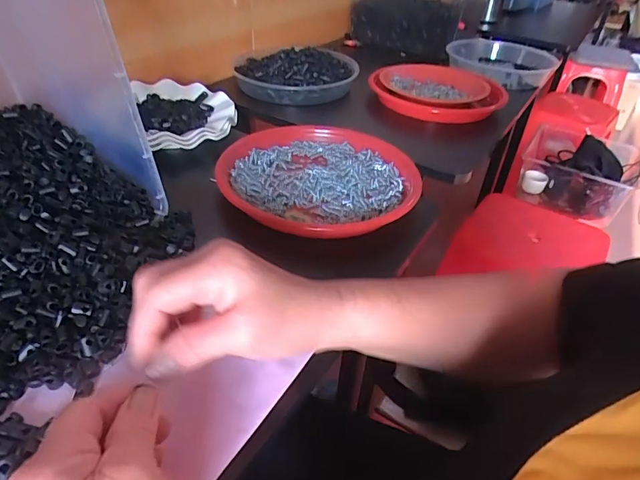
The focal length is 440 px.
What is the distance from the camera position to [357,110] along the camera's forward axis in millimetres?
766

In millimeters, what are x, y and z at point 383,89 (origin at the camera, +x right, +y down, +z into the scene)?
(110, -258, 757)

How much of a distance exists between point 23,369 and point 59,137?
232 millimetres

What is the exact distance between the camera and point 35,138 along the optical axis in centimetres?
42.1

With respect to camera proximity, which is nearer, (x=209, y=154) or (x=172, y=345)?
(x=172, y=345)

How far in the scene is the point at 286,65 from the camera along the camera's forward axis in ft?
2.48

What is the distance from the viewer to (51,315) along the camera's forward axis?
340 mm

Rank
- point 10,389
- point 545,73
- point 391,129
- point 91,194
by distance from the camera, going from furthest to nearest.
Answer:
point 545,73 → point 391,129 → point 91,194 → point 10,389

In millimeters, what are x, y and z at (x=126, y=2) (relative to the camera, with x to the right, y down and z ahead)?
(-355, -436, 807)

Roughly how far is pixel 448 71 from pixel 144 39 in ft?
1.98

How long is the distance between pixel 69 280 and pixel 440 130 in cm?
60.8

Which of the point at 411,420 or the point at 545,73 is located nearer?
the point at 411,420

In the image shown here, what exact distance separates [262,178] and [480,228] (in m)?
0.57

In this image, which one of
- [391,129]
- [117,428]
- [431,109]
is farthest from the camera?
[391,129]

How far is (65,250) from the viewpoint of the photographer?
1.207 feet

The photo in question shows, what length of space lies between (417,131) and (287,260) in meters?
0.42

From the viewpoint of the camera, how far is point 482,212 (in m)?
0.98

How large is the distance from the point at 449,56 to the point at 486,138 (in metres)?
0.23

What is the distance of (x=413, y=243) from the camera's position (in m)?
0.48

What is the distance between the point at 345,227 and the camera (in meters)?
0.44

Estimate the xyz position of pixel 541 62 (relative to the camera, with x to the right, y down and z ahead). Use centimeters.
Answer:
(48.0, -38.5, 95.2)

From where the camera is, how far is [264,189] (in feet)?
1.71

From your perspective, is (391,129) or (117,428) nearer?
(117,428)
